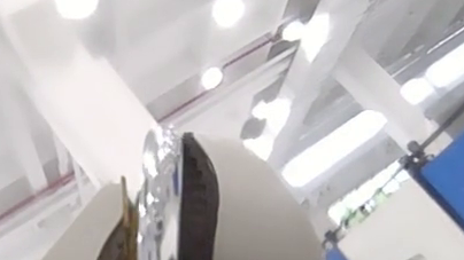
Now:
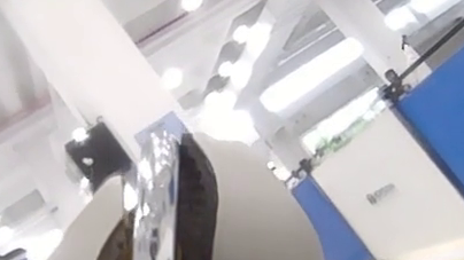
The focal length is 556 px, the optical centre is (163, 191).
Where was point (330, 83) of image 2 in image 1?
[353, 156]
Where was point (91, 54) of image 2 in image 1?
[114, 131]
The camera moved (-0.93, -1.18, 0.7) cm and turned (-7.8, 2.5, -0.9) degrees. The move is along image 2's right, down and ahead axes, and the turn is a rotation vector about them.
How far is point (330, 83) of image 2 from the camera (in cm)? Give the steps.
Match in image 1: (353, 156)
Lens distortion: small
Corrected for the turn = (353, 156) rotated by (7.8, -2.5, 0.9) degrees = (330, 83)
Parallax in x = 330 - 330 = 0 px, too small to triangulate
Depth by eye ≈ 658.5 cm
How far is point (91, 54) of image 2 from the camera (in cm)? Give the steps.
Match in image 1: (114, 131)
Lens distortion: small
Corrected for the turn = (114, 131) rotated by (7.8, -2.5, 0.9) degrees = (89, 51)
Parallax in y = 51 - 54 = -3 px, too small to triangulate
Depth by eye ≈ 282.7 cm
